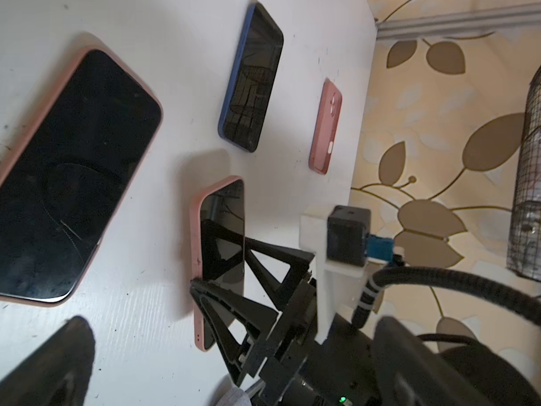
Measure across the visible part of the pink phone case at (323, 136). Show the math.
Physical size ≈ 15.2 cm
Edges: (317, 171), (334, 85)
Size in pixels = sqrt((334 - 317)^2 + (171 - 85)^2) = 88 px
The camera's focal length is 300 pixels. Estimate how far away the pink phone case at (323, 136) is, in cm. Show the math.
Depth = focal length * physical size / size in pixels = 300 * 15.2 / 88 = 51.8 cm
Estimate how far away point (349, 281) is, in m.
0.216
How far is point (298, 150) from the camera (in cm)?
47.4
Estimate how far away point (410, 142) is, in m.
0.748
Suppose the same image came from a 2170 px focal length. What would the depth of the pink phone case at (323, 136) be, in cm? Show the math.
Depth = focal length * physical size / size in pixels = 2170 * 15.2 / 88 = 374.8 cm
